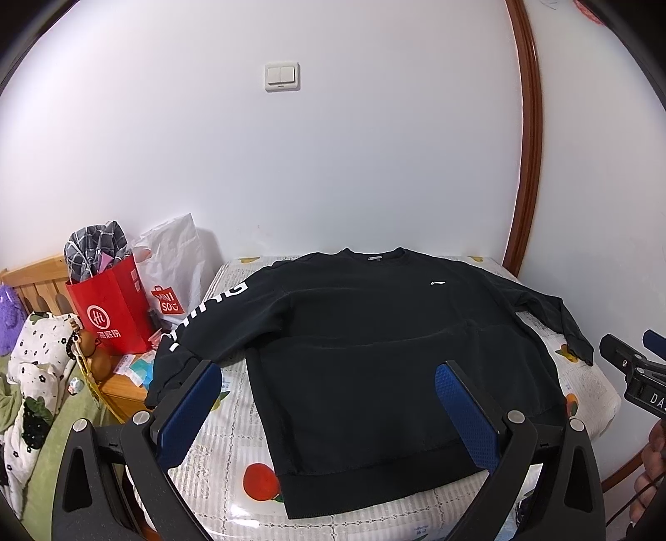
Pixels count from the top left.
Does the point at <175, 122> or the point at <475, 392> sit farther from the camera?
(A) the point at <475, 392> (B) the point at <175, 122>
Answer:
B
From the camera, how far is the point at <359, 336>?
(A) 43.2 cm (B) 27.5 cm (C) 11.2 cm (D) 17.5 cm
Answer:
A
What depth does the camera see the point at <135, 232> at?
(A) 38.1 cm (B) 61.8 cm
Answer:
B
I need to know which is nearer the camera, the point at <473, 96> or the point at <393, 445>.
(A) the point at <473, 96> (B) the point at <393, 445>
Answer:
B
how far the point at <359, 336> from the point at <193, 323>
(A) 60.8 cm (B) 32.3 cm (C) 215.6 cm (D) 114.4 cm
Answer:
B
